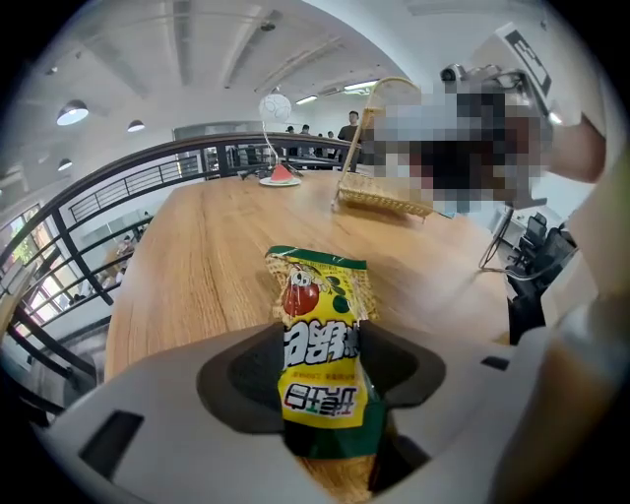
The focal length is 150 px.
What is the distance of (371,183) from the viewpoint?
0.471m

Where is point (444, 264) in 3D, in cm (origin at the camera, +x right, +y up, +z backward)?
(20.8, -2.2, -20.3)

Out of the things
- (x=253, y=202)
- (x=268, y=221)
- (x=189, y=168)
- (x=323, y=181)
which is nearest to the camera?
(x=268, y=221)

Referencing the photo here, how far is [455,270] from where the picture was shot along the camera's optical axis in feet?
0.630

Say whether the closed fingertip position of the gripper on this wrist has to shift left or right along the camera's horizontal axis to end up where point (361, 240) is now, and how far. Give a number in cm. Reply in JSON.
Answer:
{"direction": "right", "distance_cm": 6.2}

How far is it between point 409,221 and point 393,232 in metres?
0.104

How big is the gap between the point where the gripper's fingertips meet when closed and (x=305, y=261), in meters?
0.061

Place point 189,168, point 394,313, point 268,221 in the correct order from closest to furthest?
point 394,313, point 268,221, point 189,168

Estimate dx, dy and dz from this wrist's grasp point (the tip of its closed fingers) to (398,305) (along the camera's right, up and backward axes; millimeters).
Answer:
(75, -4, -29)

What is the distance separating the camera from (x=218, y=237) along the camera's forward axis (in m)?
0.208

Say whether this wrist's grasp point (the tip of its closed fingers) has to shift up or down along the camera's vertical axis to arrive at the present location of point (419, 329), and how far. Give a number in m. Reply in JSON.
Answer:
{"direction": "down", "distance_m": 0.022}

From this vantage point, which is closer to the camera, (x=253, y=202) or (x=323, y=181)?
(x=253, y=202)

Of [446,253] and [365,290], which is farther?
[446,253]

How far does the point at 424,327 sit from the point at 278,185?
20.03 inches

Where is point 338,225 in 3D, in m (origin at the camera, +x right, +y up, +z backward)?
(0.036, 0.046, -0.270)

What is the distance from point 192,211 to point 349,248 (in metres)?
0.367

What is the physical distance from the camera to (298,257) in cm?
14.9

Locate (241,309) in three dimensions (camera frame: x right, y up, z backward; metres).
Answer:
(-0.070, -0.054, -0.122)

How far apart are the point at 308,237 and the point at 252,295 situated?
12.4 centimetres

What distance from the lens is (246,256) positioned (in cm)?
18.0

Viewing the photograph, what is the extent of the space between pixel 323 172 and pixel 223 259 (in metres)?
0.855

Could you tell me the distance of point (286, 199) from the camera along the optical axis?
37.1 centimetres

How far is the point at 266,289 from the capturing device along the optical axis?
0.470 feet

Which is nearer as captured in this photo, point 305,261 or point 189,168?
point 305,261

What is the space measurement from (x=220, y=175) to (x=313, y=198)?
2.764 feet

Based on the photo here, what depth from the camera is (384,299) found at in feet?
0.474

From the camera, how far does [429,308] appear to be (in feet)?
0.444
